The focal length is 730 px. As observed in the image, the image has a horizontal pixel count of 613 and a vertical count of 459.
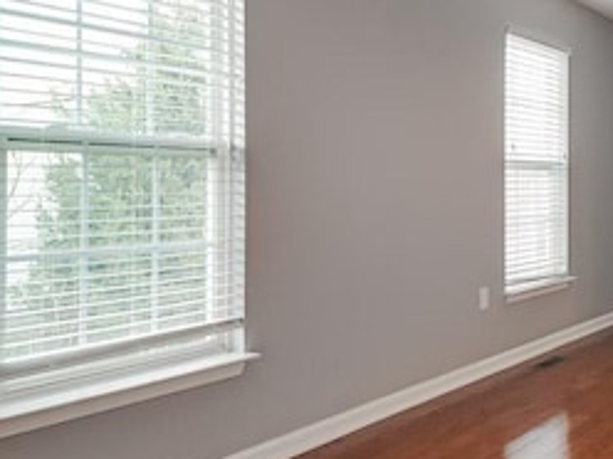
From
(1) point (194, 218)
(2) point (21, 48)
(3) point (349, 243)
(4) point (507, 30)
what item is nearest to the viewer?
(2) point (21, 48)

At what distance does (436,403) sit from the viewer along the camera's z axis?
146 inches

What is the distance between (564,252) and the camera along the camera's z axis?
15.7 ft

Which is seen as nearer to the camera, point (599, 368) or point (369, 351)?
point (369, 351)

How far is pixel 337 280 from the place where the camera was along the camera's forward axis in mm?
3268

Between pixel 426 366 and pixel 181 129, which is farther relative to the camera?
pixel 426 366

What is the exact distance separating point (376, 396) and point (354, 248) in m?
0.72

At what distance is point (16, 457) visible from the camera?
2401 mm

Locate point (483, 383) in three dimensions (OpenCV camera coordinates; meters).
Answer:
(0.99, 0.86, 4.00)

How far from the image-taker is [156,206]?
2698mm

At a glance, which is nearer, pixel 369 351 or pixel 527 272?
pixel 369 351

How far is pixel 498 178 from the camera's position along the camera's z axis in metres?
4.15

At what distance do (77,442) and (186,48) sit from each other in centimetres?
133

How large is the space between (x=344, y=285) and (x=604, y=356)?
2129 mm

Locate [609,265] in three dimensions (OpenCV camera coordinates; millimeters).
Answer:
(2318, 291, 5275)

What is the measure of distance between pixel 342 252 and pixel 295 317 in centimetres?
37

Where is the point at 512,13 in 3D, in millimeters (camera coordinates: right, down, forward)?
(1247, -1319, 4201)

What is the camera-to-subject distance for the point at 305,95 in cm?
307

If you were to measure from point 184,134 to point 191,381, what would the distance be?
0.87 meters

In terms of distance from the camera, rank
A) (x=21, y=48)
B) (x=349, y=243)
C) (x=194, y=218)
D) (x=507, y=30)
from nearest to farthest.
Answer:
(x=21, y=48), (x=194, y=218), (x=349, y=243), (x=507, y=30)

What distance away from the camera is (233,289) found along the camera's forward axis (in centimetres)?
291

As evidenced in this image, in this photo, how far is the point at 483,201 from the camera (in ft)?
13.3

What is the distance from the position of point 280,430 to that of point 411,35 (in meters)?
1.92
